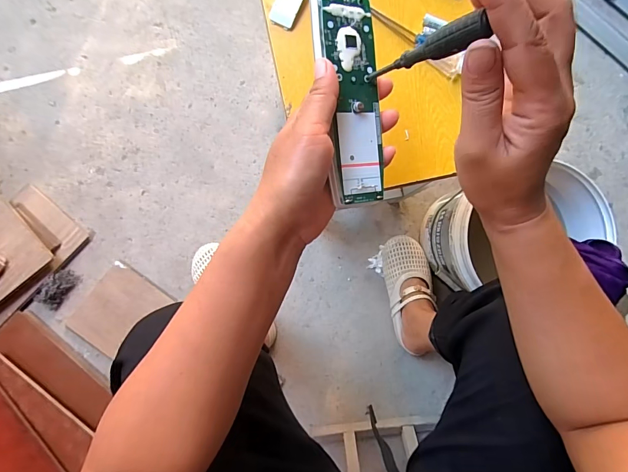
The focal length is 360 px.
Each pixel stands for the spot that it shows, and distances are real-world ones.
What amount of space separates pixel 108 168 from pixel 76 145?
0.082 meters

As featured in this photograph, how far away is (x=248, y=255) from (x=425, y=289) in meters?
0.585

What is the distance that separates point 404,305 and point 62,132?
83.0cm

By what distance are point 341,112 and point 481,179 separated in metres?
0.111

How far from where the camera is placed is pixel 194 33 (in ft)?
2.693

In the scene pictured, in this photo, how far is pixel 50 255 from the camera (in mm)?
776

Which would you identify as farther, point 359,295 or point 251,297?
point 359,295

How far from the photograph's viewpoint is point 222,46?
819 millimetres

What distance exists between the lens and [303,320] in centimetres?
80.6

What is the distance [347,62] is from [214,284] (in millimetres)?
184

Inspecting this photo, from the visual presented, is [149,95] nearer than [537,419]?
No

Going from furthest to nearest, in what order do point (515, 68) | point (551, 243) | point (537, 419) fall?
point (537, 419) → point (551, 243) → point (515, 68)

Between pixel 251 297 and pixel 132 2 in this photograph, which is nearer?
pixel 251 297

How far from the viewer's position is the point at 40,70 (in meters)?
0.820

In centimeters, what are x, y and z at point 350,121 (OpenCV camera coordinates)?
(2.8, -8.6, 26.2)

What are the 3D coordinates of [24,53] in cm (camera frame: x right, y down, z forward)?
(-63.5, -40.4, 81.1)

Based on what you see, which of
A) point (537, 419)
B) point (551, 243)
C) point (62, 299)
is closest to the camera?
point (551, 243)

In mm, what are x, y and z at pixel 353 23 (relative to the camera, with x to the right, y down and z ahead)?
(30, -157, 256)

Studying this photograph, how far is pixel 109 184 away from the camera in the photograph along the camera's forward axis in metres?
0.812

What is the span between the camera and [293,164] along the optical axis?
0.225m

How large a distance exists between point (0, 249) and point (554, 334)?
956 mm

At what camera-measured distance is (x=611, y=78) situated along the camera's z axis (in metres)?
0.822

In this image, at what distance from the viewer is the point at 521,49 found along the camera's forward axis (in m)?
0.163
